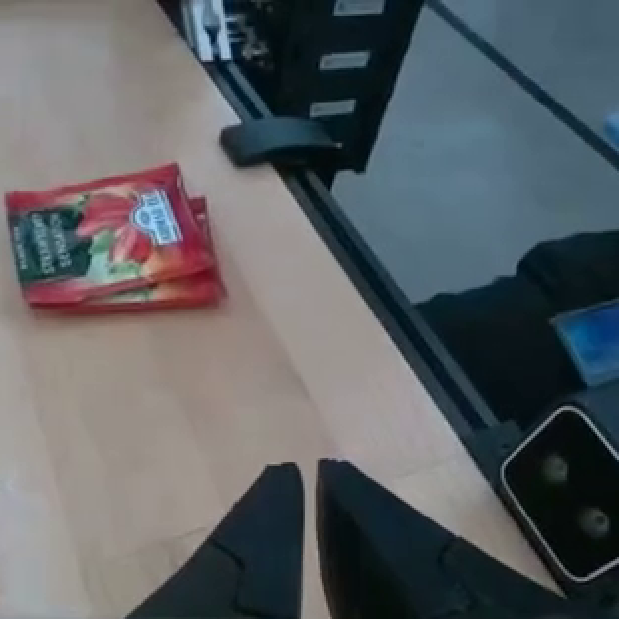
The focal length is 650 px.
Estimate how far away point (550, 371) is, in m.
0.552
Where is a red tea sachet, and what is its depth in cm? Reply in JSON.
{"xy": [106, 231], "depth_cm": 25.8}
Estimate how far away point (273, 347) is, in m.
0.248
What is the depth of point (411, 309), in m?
0.271
